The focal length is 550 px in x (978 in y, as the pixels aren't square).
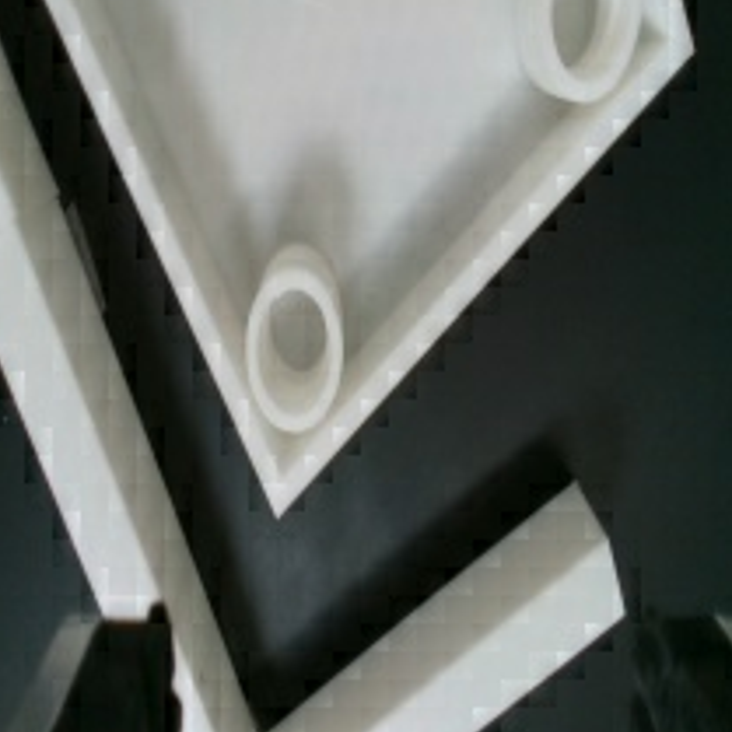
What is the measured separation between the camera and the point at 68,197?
0.199 meters

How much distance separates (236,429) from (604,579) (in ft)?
0.470

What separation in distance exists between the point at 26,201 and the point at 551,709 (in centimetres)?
23.6

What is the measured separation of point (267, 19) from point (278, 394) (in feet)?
0.238

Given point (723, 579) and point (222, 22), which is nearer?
point (222, 22)

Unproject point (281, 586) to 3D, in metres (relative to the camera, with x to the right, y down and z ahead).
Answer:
(-0.035, 0.051, 0.228)

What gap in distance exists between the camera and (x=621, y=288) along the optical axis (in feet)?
0.713

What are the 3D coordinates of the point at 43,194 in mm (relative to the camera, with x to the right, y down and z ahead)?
(-111, -33, 192)

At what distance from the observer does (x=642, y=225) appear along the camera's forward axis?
0.702ft

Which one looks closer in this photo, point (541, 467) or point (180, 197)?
point (180, 197)

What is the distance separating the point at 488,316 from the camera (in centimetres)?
21.5

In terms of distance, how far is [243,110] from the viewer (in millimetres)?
194

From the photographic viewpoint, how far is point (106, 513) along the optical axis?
0.191m

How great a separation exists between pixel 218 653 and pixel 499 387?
128 mm

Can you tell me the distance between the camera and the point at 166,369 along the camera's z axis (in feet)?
0.692

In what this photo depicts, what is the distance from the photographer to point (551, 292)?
215mm

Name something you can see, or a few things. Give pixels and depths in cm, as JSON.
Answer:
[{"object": "large white panel", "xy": [180, 190], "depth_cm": 19.4}]
